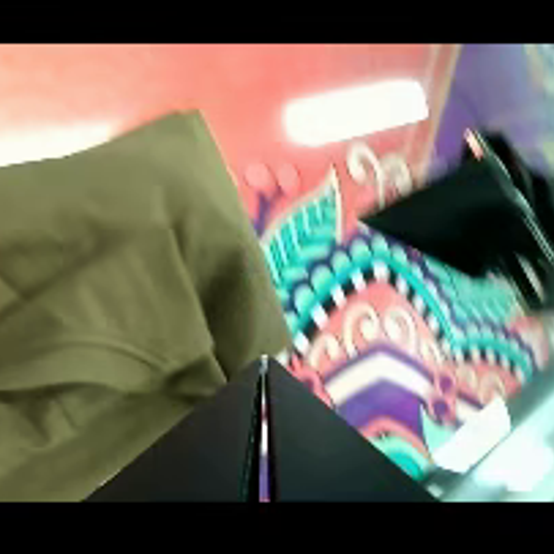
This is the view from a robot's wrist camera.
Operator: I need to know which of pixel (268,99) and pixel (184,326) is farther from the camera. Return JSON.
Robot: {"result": "pixel (268,99)"}
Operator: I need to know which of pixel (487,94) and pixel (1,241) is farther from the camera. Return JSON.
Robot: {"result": "pixel (487,94)"}
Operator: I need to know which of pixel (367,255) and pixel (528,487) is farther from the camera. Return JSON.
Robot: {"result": "pixel (528,487)"}
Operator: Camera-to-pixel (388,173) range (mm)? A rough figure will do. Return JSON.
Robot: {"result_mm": 714}
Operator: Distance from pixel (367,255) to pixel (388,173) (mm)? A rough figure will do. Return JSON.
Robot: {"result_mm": 98}
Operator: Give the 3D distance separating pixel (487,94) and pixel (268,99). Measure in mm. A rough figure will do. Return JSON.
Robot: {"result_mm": 377}
